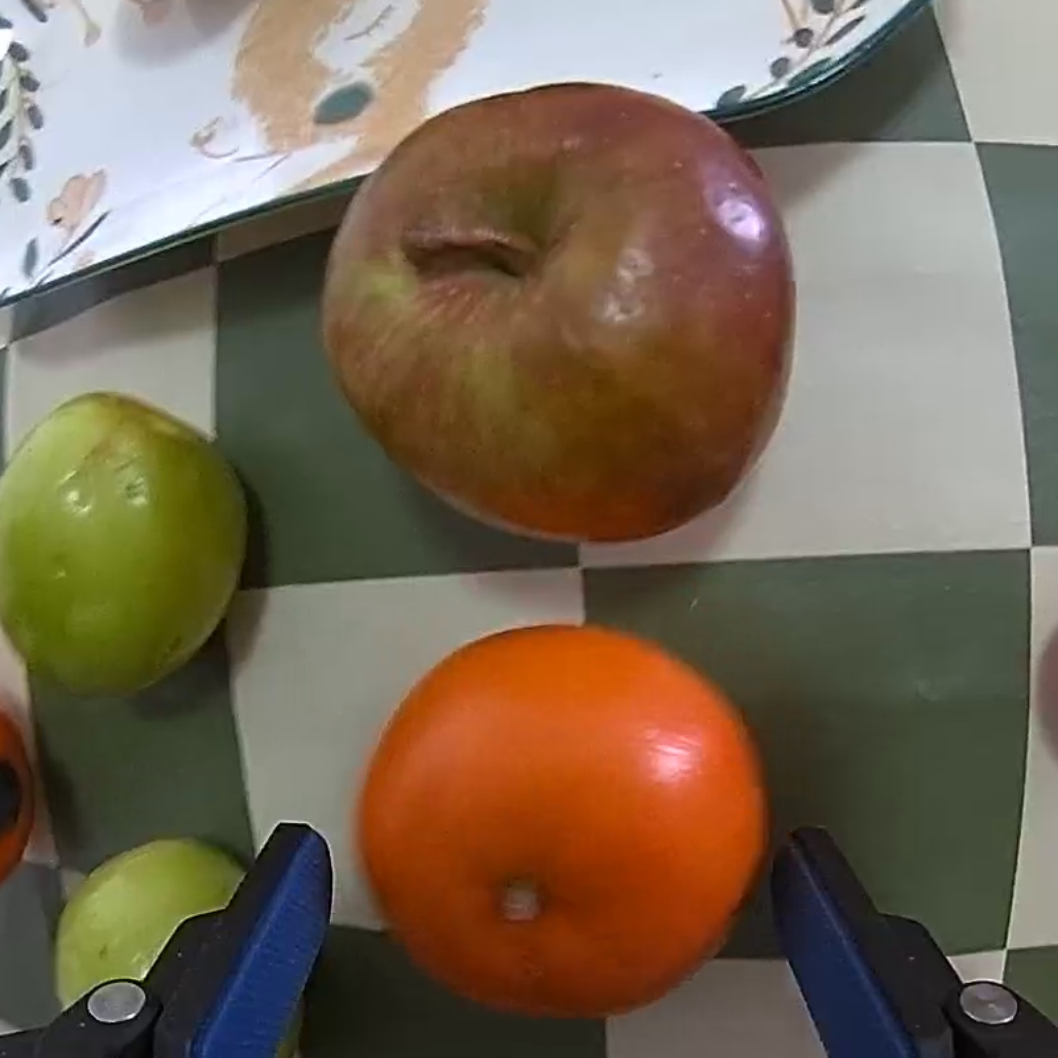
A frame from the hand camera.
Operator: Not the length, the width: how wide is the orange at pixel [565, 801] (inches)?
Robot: Something like 2.2 in.
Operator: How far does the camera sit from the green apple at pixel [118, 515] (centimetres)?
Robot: Estimated at 12.7 cm.
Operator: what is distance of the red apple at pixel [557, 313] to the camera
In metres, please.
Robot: It's about 0.086 m away.
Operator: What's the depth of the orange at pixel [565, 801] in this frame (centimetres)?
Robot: I'd say 10.0 cm.
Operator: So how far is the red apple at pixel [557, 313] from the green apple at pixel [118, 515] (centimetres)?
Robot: Around 8.8 cm.
